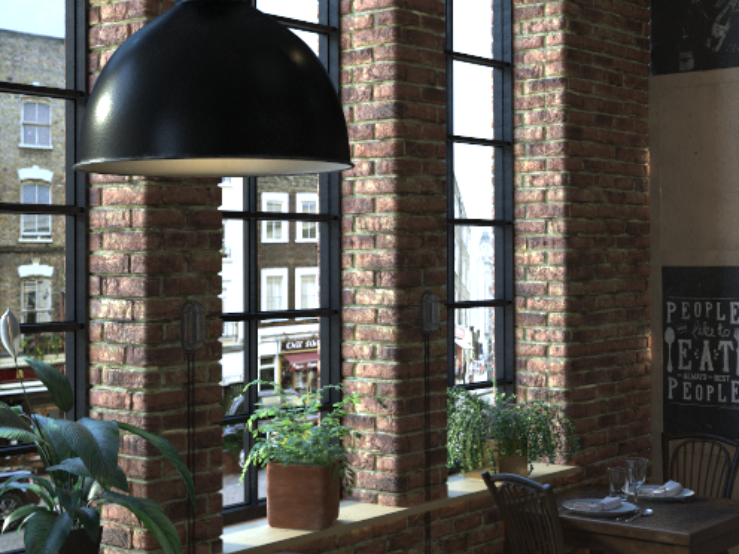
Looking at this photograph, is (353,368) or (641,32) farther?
(641,32)

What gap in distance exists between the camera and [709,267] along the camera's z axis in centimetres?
610

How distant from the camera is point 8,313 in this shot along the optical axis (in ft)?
11.0

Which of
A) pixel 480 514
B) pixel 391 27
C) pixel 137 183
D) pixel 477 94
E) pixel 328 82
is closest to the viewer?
pixel 328 82

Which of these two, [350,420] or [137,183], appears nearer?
[137,183]

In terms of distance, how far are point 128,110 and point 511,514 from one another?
3.32 meters

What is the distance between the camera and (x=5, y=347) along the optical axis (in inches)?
142

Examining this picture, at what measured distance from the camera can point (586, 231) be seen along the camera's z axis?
5.75 meters

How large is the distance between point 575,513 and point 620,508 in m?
0.19

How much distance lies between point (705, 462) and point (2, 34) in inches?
153

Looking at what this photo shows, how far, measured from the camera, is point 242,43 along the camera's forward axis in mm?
2258

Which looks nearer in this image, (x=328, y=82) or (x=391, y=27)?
(x=328, y=82)

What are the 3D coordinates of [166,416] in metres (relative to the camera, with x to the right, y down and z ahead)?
(-0.58, 0.40, 3.72)

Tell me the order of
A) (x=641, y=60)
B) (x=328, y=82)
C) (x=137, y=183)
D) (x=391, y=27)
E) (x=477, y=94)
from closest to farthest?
1. (x=328, y=82)
2. (x=137, y=183)
3. (x=391, y=27)
4. (x=477, y=94)
5. (x=641, y=60)

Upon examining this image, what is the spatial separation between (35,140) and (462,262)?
2.29 m

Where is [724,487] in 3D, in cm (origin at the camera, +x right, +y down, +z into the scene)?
(150, 90, 586)

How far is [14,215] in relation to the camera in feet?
11.9

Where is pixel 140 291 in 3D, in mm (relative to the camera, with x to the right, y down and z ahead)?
(-646, 41, 3670)

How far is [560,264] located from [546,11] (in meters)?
1.08

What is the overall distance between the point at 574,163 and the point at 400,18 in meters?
1.34

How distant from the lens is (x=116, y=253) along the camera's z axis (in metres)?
3.74

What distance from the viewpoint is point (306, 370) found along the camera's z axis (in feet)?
15.4

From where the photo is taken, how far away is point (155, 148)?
2.20m
